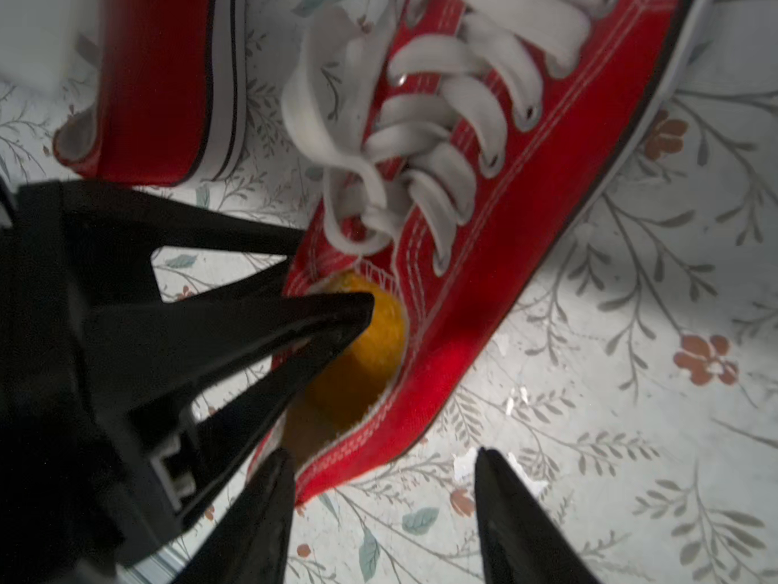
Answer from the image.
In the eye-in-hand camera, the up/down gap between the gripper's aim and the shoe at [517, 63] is 0.084 meters up.
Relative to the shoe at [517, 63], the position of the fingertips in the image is lower.
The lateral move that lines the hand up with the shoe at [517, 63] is 0.033 meters to the right.
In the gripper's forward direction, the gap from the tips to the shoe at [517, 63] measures 0.048 meters.
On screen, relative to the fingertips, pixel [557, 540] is lower.
